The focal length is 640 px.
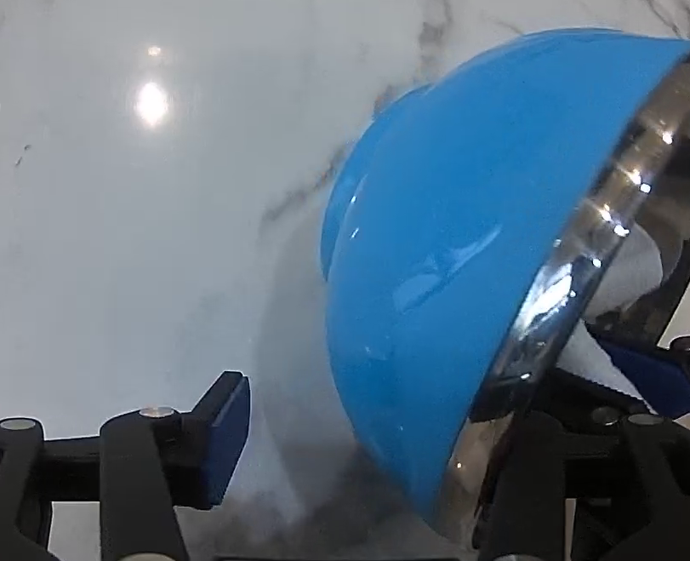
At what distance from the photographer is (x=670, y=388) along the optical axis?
6.12 inches

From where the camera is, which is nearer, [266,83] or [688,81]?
[688,81]

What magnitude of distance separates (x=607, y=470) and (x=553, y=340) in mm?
26

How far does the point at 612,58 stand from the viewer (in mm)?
97

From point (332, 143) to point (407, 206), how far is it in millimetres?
124

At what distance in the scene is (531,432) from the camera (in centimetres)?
9.4

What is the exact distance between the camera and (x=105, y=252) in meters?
0.175

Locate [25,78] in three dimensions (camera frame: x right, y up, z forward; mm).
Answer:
(-106, 65, 183)

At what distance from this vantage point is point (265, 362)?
18.0 cm

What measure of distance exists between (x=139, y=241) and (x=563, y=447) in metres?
0.133

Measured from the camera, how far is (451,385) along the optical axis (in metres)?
0.088

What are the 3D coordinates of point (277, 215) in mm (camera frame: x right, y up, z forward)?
(-21, 20, 197)

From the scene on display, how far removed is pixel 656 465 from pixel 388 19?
212mm

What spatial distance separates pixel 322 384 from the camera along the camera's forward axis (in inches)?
7.24

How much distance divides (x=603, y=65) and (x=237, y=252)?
4.83 inches

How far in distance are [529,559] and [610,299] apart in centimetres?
12.9

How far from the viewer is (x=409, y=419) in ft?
0.310

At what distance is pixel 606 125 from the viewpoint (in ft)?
0.289

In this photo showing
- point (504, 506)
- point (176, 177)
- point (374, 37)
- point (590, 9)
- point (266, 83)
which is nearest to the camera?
point (504, 506)

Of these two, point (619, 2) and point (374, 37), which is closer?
point (374, 37)

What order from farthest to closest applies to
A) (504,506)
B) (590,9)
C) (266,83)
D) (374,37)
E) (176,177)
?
(590,9) → (374,37) → (266,83) → (176,177) → (504,506)

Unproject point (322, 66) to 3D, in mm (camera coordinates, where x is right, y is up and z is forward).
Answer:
(-8, 78, 223)

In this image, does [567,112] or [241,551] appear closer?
[567,112]
